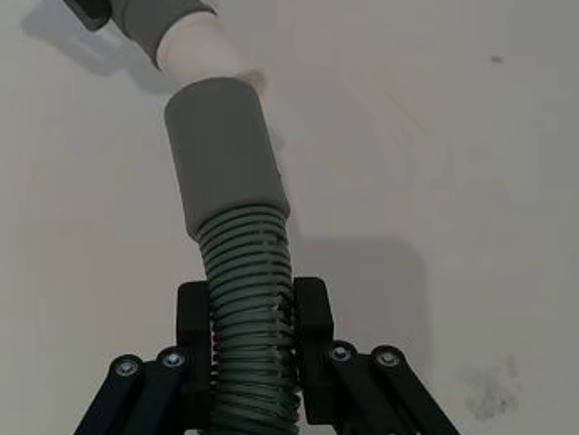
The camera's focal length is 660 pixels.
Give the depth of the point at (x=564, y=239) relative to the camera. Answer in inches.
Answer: Its depth is about 11.2 in.
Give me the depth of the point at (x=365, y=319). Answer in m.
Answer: Roughly 0.252 m.
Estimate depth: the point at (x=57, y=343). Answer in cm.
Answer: The point at (x=57, y=343) sits about 23.2 cm away.
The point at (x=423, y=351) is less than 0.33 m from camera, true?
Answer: Yes.
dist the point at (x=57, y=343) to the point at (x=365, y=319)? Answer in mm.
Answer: It comes to 112 mm.
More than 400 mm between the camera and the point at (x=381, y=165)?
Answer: No.
